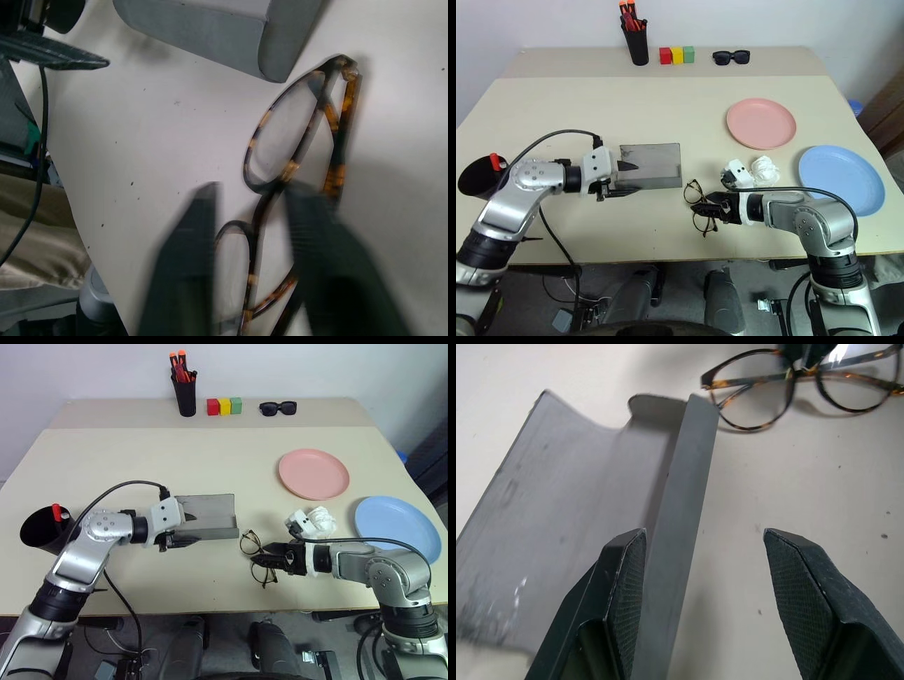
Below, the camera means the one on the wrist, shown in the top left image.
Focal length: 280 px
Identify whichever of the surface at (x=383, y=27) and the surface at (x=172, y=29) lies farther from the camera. The surface at (x=172, y=29)
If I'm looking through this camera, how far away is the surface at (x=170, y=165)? About 6.8 in
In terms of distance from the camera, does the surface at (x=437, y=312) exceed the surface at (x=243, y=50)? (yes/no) No
